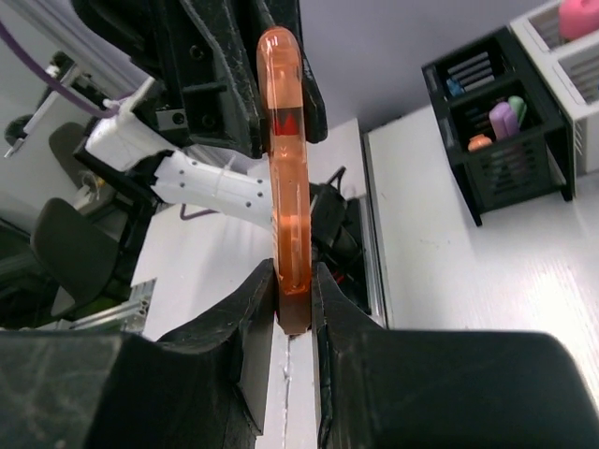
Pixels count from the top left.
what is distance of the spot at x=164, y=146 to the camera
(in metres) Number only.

0.384

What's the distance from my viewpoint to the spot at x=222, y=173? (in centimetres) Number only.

47.9

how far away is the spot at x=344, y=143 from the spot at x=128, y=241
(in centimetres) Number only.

248.0

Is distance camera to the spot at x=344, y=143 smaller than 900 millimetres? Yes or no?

yes

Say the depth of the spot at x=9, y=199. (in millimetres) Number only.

2285

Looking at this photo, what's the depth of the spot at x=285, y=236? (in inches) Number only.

4.9

